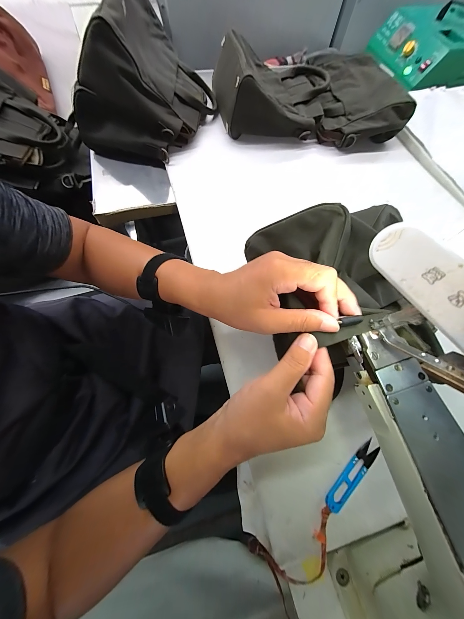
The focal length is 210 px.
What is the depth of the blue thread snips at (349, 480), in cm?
26.6
